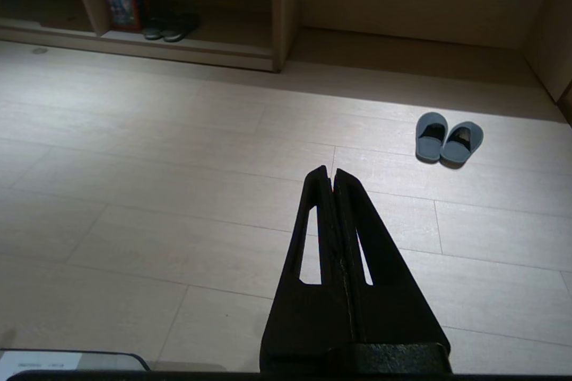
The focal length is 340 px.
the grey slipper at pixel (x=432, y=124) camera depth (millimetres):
1180
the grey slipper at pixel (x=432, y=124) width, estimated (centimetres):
10
